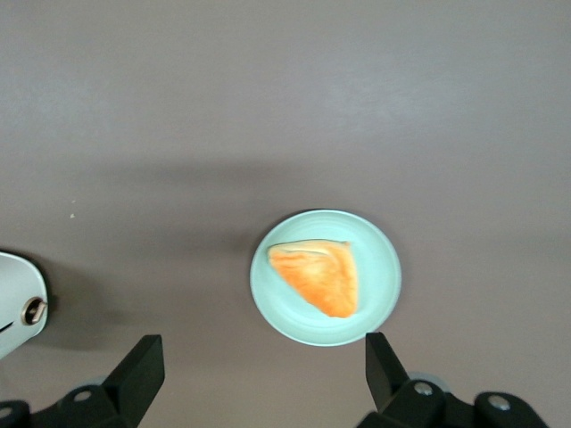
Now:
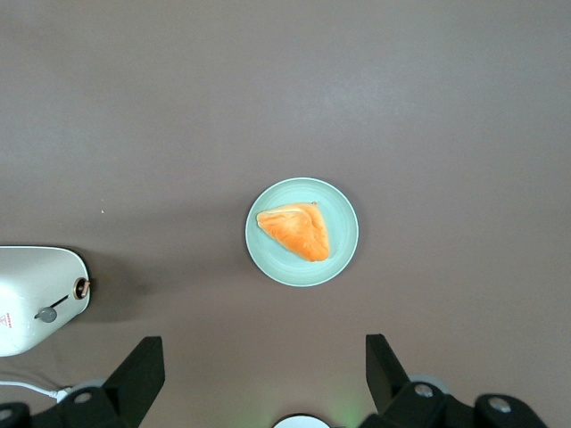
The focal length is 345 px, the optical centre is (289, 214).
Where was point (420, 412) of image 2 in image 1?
on the gripper
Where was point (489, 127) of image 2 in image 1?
out of view
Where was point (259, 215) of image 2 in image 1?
[272, 250]
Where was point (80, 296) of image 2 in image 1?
[31, 322]
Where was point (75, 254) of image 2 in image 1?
[31, 265]
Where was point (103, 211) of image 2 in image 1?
[73, 215]
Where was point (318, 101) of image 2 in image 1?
[372, 110]
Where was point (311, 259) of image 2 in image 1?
[332, 315]
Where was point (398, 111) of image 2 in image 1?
[477, 138]
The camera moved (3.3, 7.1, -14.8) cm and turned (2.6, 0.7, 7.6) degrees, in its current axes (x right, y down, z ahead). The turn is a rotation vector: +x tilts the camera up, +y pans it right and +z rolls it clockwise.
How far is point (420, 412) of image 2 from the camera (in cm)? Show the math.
Same point in image 1: it moves with the camera, so can't triangulate
Depth ≈ 8.6 cm
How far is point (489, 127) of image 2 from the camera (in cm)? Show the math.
Same point in image 1: out of view, so can't triangulate
Depth ≈ 59.2 cm
